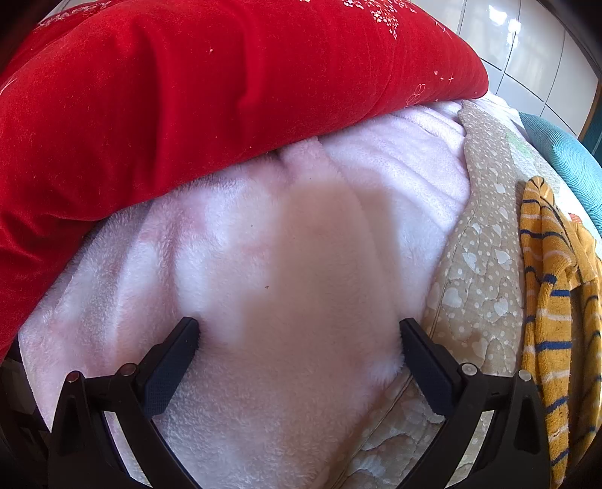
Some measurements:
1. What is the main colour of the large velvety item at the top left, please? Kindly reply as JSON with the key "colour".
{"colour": "red"}
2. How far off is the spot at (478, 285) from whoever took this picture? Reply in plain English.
Its depth is about 4.1 inches.
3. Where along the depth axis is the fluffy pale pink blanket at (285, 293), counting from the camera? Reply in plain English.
Close to 4.2 inches.
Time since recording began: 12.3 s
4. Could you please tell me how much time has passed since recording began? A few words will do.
12.3 seconds
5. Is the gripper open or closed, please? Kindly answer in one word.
Open
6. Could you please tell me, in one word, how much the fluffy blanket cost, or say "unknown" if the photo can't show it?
Unknown
